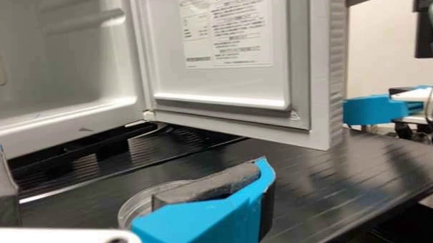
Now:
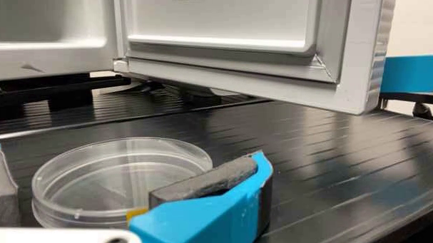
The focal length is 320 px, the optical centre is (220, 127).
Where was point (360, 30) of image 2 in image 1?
[318, 95]
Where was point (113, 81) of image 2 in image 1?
[144, 129]
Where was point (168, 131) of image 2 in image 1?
[194, 170]
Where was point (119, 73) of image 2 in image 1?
[148, 121]
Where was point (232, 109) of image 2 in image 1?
[241, 143]
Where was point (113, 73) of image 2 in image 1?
[144, 121]
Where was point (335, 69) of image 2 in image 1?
[307, 120]
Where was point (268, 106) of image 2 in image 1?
hidden
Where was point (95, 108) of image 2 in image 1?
[132, 154]
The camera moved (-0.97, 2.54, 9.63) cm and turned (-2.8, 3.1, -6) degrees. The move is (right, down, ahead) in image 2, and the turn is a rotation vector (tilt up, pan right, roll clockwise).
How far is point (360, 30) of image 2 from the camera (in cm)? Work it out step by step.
Same point in image 1: (318, 95)
Lens distortion: small
Without the rotation = (318, 95) rotated by (2.8, -3.1, 6) degrees = (303, 89)
Parallax in y = 89 − 30 = 59 px
Pixels from centre = 89 − 127 = -38 px
Depth = (focal length × move down − pixels from centre × move ahead) ÷ parallax = (320 × 2.54 − (-38) × 9.63) ÷ 59 = (812.8 − (-365.94)) ÷ 59 = 1178.74 ÷ 59 = 20.0 cm
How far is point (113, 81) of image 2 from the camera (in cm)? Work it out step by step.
Same point in image 1: (144, 129)
Lens distortion: small
Without the rotation = (144, 129) rotated by (2.8, -3.1, 6) degrees = (126, 104)
Parallax in y = 104 − 81 = 23 px
Pixels from centre = 104 − 127 = -23 px
Depth = (focal length × move down − pixels from centre × move ahead) ÷ parallax = (320 × 2.54 − (-23) × 9.63) ÷ 23 = (812.8 − (-221.49)) ÷ 23 = 1034.29 ÷ 23 = 45.0 cm
